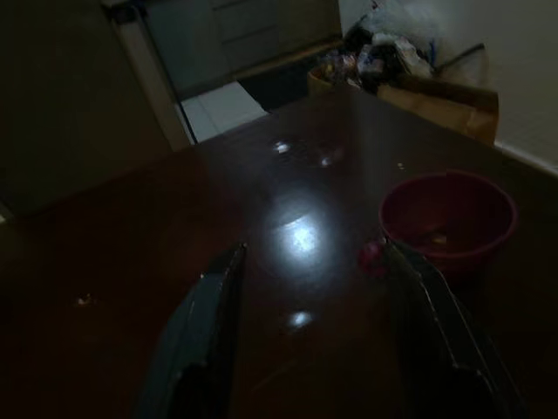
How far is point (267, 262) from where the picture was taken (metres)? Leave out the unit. 0.346
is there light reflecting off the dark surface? Yes, there are bright reflections on it.
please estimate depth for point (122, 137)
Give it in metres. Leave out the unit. 0.954
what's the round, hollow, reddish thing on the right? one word Bowl
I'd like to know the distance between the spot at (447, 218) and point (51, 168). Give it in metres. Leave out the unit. 0.990
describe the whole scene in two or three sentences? A dimly lit room with a dark, glossy surface that reflects light in a few bright spots. A reddish bowl sits on the right with a small reddish object next to it, and two dark gripper fingers reach in from the bottom. In the background there's a pile of clutter with plastic bags and cardboard near a pale wall.
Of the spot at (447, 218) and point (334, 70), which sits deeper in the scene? point (334, 70)
